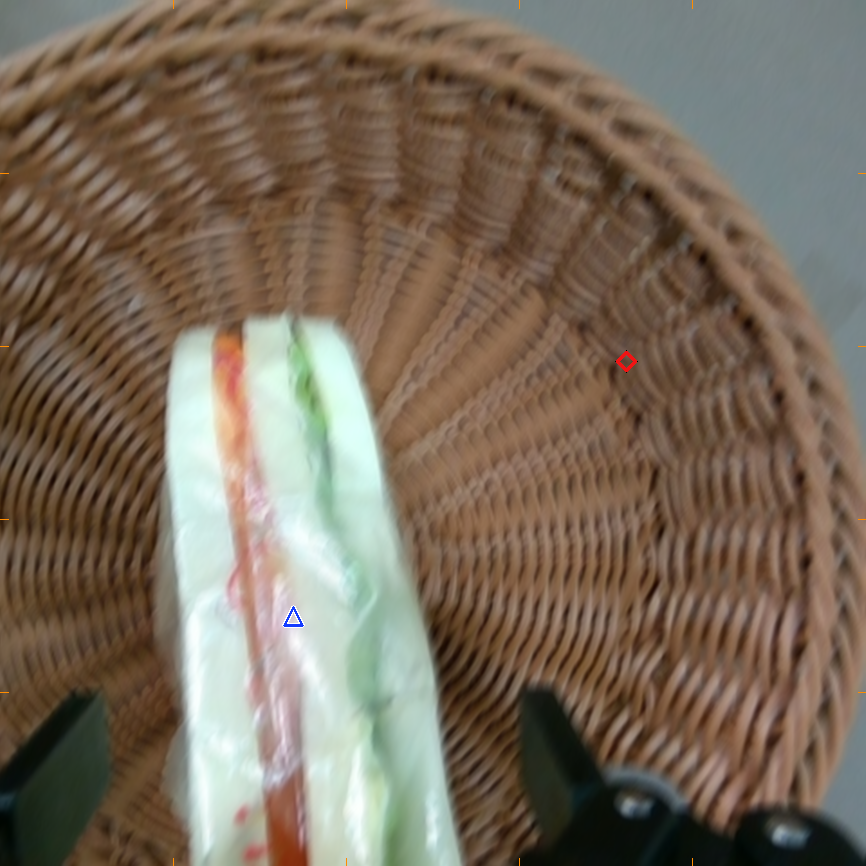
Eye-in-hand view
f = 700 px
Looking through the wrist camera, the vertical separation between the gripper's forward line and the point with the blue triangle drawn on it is 2.3 centimeters up.
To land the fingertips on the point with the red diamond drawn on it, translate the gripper 9.3 centimeters to the right, 6.8 centimeters up and 6.0 centimeters forward.
